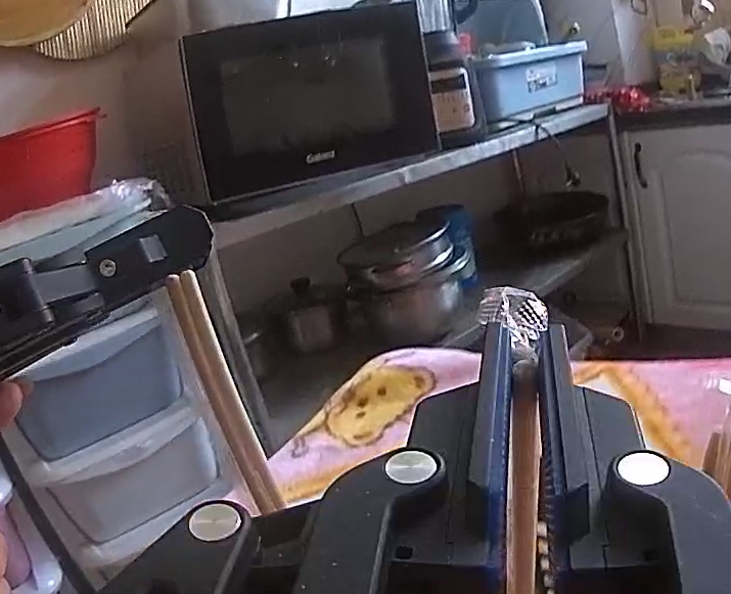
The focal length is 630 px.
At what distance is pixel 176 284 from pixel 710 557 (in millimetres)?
180

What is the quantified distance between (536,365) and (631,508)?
42 millimetres

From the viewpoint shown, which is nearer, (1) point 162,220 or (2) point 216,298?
(1) point 162,220

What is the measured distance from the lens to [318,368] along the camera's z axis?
122.6 cm

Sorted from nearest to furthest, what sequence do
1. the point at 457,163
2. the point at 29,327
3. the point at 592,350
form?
the point at 29,327, the point at 457,163, the point at 592,350

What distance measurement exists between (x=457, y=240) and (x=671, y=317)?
2.560 feet

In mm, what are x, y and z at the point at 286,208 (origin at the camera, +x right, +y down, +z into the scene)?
(-123, -132, 957)

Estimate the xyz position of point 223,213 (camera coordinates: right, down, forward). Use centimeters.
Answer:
(-21.9, -12.0, 93.8)

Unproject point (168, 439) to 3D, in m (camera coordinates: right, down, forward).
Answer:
(-0.311, 0.223, 0.926)

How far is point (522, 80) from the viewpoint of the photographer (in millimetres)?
1388

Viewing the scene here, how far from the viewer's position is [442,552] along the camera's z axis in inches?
2.94

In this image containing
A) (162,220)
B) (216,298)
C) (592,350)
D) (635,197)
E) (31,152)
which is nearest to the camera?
(162,220)

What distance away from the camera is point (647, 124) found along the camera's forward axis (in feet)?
4.876

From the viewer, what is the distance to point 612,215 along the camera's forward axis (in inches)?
63.68

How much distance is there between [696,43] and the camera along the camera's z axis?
5.207ft

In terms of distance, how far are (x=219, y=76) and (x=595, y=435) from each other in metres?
0.902

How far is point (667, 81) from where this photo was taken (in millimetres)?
1752

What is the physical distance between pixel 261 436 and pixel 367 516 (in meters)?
0.946

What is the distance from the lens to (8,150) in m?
0.754

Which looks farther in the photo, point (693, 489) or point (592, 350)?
point (592, 350)

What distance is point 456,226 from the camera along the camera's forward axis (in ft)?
4.549

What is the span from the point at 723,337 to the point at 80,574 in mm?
1639
